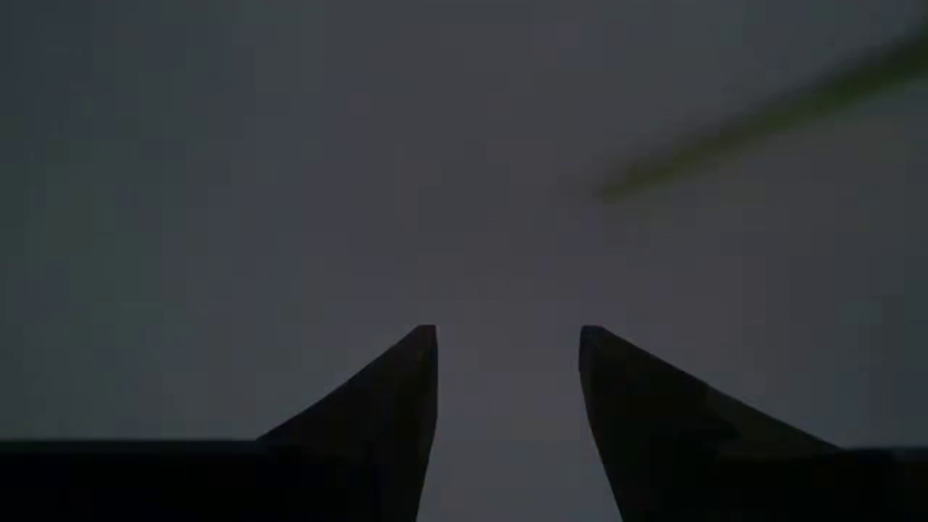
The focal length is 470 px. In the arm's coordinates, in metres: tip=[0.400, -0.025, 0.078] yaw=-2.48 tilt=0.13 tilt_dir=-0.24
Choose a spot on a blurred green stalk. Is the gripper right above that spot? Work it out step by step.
Blurred green stalk: at (754, 122)
Spot straight below the gripper: (511, 252)
Offset right in the image: about 0.091 m
Offset up in the image: about 0.052 m
Image right, in the arm's axes = (cos(yaw), sin(yaw)) = (cos(-2.48), sin(-2.48)) = (-0.789, -0.614)
Image up, in the arm's axes = (-sin(yaw), cos(yaw)) = (0.614, -0.789)
Move = offset right * image right + offset up * image up = 0.091 * (-0.789, -0.614) + 0.052 * (0.614, -0.789) = (-0.040, -0.097) m
New position = tip + move = (0.400, -0.025) + (-0.040, -0.097) = (0.360, -0.122) m
Length of the move = sqrt((-0.040)^2 + (-0.097)^2) = 0.105 m
Lined up (within 0.02 m)? 0.105 >= 0.02, so no
